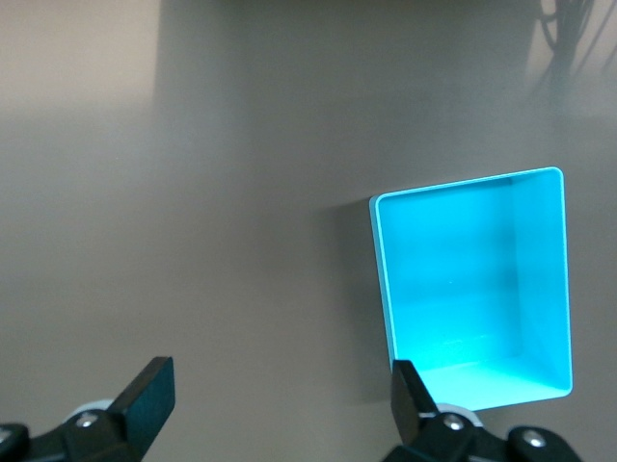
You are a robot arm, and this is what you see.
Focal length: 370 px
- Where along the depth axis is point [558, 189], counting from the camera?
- around 46.7 centimetres
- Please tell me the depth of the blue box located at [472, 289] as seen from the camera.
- around 56.8 centimetres
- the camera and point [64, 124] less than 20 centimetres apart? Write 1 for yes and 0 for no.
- 0
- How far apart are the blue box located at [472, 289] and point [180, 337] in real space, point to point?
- around 45.0 centimetres
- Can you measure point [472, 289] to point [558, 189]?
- around 18.6 centimetres
